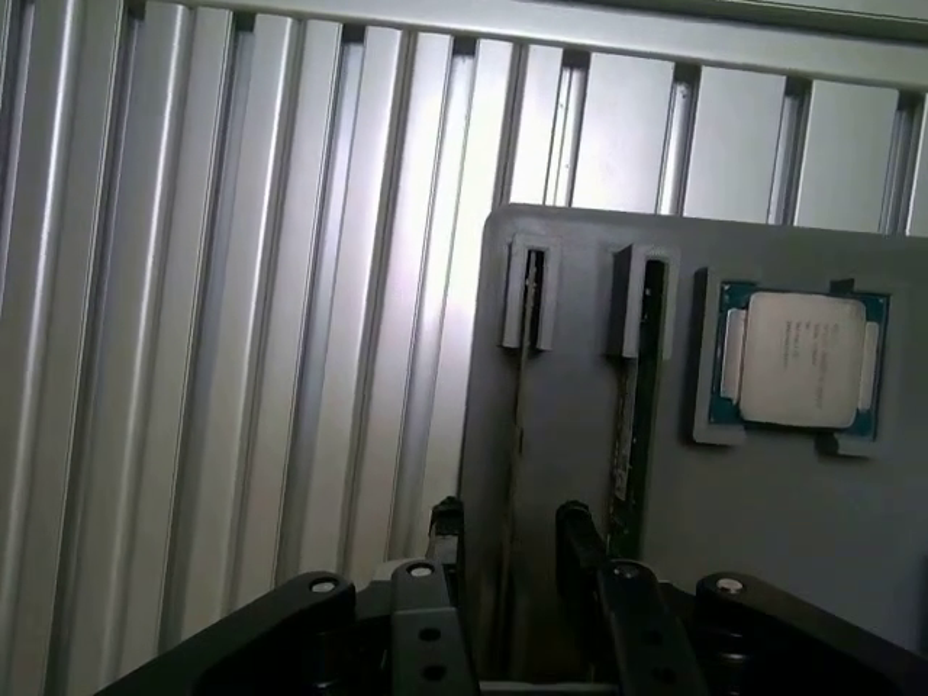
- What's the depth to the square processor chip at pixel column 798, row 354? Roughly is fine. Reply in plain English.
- Its depth is about 18 cm.
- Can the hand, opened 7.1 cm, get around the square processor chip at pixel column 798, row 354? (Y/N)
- Y
